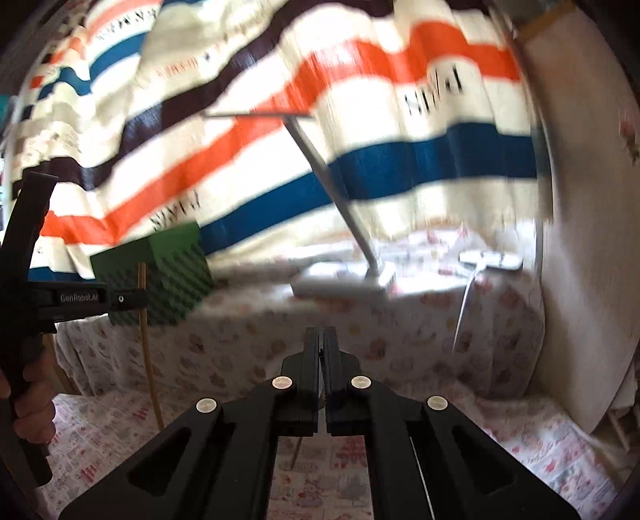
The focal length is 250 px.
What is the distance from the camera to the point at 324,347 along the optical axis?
100mm

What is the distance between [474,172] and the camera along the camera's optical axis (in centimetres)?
20.0

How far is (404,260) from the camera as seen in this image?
0.378 metres

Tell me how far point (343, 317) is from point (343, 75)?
288mm

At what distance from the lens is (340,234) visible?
390mm

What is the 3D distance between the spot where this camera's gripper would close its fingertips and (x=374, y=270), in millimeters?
181

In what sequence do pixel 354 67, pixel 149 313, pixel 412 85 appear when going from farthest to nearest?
1. pixel 149 313
2. pixel 412 85
3. pixel 354 67

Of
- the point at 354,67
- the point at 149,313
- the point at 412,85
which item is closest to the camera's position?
the point at 354,67

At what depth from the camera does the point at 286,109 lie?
305 mm

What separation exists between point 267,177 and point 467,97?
30.3cm

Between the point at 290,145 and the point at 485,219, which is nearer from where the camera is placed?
the point at 485,219

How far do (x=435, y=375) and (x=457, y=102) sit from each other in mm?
359

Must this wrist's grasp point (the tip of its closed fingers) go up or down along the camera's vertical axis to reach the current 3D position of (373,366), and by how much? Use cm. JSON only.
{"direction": "down", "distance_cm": 9.7}

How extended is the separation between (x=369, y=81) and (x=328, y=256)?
27.1cm

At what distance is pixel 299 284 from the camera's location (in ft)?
1.077

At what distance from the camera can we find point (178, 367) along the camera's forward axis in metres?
0.344

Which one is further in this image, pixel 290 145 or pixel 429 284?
pixel 290 145

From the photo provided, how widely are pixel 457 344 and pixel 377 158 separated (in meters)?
0.270

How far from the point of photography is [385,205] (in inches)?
9.90

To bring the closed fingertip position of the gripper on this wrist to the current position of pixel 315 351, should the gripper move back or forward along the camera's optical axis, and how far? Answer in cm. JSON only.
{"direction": "back", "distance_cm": 3.2}

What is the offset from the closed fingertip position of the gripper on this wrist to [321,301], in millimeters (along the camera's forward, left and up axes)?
(179, -1, -3)

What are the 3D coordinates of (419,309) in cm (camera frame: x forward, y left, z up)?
(28.9, -12.5, -5.0)

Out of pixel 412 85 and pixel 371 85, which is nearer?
pixel 371 85

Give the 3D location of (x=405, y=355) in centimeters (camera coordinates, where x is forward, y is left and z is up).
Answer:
(30.9, -11.7, -11.7)

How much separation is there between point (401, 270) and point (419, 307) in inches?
3.36

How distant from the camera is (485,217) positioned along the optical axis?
8.09 inches

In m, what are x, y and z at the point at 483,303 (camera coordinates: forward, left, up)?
(0.275, -0.218, -0.045)
